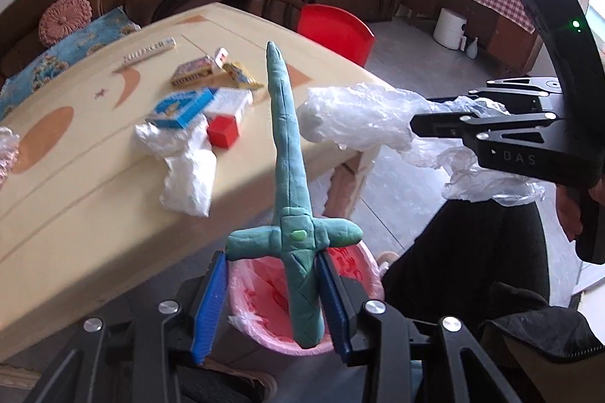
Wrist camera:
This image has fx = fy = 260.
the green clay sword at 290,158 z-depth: 5.4 inches
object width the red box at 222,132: 1.6 inches
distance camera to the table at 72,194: 12.3 inches
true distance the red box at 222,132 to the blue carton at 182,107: 2.5 inches
